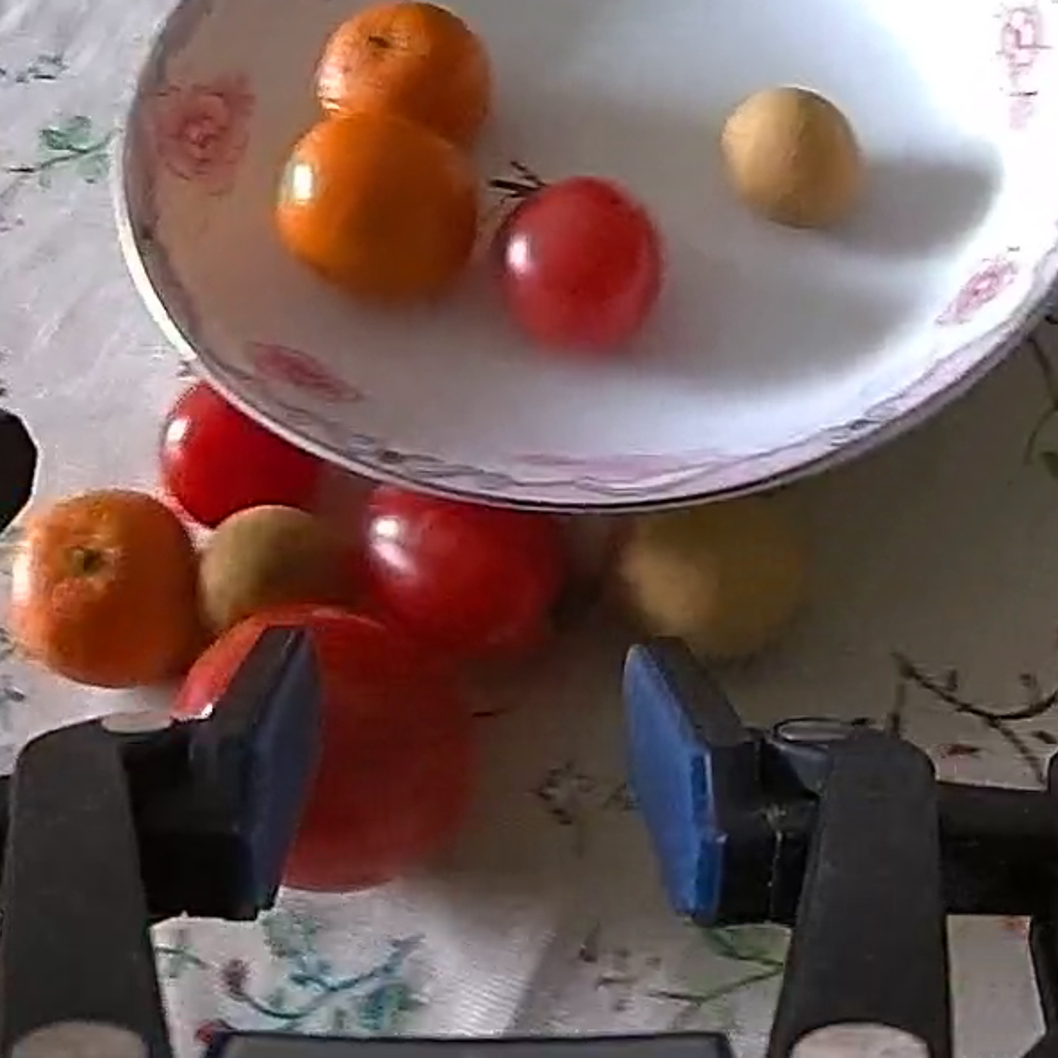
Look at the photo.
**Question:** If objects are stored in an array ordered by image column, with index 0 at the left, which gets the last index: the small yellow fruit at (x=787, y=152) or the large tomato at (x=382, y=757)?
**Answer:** the small yellow fruit

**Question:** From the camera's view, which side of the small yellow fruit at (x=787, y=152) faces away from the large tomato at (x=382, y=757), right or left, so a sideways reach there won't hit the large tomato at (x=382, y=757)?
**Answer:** right

